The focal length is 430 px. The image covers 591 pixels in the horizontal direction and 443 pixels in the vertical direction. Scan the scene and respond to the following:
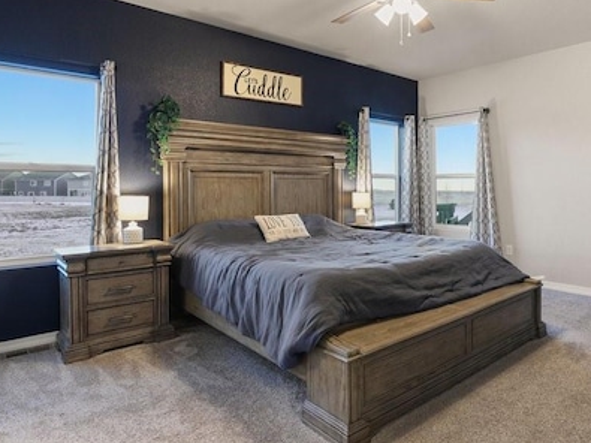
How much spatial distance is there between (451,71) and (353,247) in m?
3.32

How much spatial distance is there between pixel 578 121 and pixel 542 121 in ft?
1.32

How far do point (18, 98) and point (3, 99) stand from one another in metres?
0.09

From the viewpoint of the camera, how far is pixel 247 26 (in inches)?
169

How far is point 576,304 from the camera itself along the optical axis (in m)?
3.98

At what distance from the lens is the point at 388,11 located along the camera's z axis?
2.88 m

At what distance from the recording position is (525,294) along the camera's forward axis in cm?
306

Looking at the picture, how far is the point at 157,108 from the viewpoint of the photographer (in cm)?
403

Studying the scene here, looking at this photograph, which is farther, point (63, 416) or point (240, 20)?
point (240, 20)

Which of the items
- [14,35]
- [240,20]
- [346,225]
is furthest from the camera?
[346,225]

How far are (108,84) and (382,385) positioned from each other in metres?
3.16

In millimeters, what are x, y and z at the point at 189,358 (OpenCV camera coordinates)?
(-712, 948, 3279)

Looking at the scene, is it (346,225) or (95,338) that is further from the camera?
(346,225)

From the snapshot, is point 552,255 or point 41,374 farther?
point 552,255

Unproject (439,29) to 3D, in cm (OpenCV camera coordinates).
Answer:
(142, -191, 402)

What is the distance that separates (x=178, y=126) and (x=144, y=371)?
209cm

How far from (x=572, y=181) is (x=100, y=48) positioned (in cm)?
480

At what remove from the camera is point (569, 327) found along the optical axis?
340 cm

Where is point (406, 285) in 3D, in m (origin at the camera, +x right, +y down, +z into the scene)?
(0.68, 0.38, 2.59)

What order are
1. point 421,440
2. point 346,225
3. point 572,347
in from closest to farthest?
point 421,440, point 572,347, point 346,225

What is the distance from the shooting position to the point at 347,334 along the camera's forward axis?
2261 millimetres

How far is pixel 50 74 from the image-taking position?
12.3ft

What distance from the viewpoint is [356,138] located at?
17.5 ft
